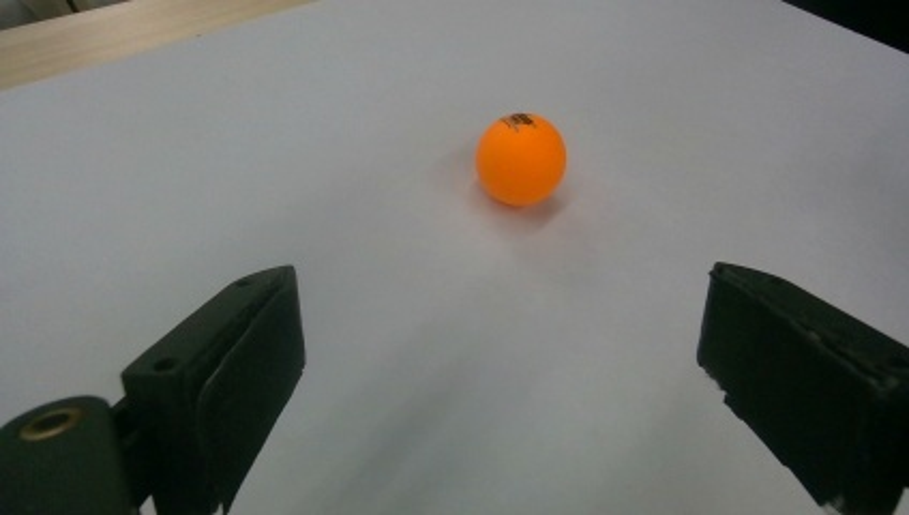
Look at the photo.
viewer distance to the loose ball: 19 cm
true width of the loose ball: 4 cm
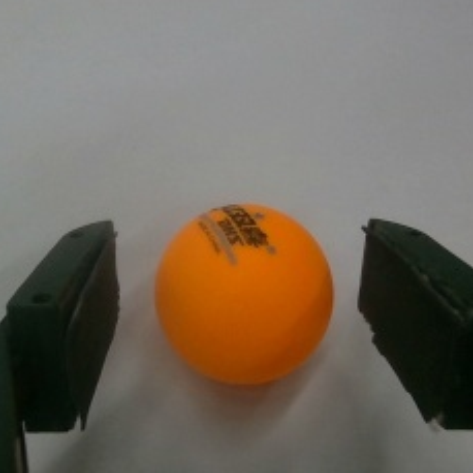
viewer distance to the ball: 9 cm
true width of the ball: 4 cm
